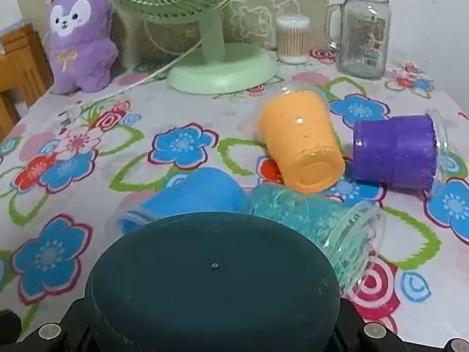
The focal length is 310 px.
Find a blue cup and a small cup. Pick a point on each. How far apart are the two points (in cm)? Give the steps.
Blue cup: pixel (207, 191), depth ≈ 20.5 cm
Small cup: pixel (295, 126), depth ≈ 24.8 cm
Gap in the image plane ≈ 8.8 cm
Depth gap = 24.8 - 20.5 = 4.3 cm
Total distance = √(gap in the image plane² + depth gap²) = √(8.8² + 4.3²) = 9.8 cm
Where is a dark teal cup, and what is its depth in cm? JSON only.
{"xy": [213, 312], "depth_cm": 6.5}
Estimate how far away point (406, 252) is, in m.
0.207
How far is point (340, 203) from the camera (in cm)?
16.9
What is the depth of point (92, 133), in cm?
39.6
